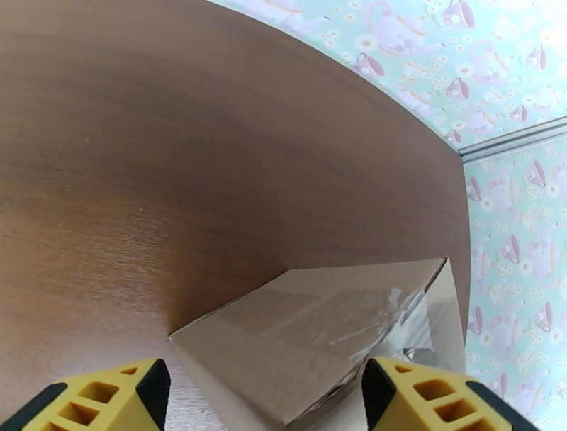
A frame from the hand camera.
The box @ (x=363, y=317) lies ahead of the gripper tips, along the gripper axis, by 1.5in.
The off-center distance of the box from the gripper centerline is 1.7in right.
